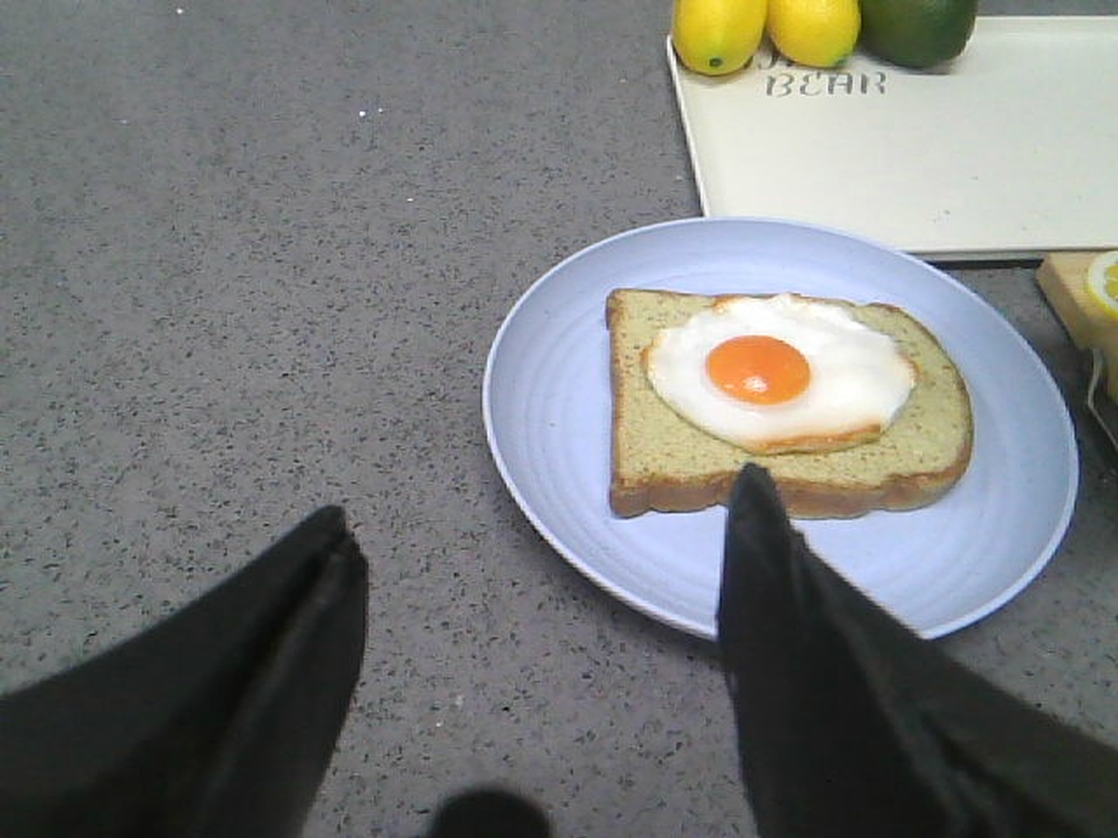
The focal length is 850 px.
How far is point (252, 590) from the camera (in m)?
0.088
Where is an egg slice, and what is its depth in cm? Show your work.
Location: (778, 374)
Edge pixels: (649, 379), (913, 368)
Size in the image = sqrt((913 - 649)**2 + (379 - 368)**2) = 264 px
Physical size ~ 10.6 cm
Distance from the camera = focal length * physical size / size in the image = 850 * 10.6 / 264 = 34.1 cm
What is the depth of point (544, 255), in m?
0.452
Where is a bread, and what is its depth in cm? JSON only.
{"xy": [673, 467], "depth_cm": 32.5}
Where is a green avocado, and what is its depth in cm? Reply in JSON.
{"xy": [910, 34], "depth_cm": 55.0}
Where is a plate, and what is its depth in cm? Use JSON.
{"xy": [945, 563], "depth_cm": 31.5}
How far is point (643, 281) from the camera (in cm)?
41.3
